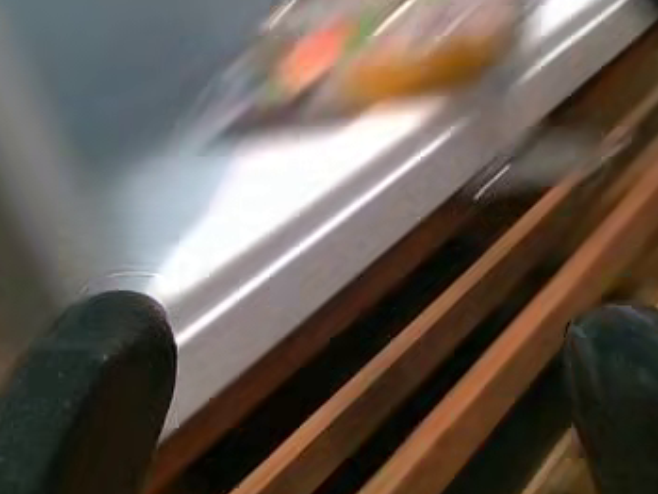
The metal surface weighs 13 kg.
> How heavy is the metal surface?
13 kg
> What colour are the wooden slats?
Reddish brown
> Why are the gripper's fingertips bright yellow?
They aren't yellow; the fingertips are black.
> Which one is less deep in the scene, the spot at pixel x=197, y=206 or the spot at pixel x=575, y=347?
spot at pixel x=575, y=347
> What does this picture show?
A blurry, tilted close-up of a shiny metal surface with some colourful items on it, wooden slats beside it, and two dark gripper fingertips at the bottom.
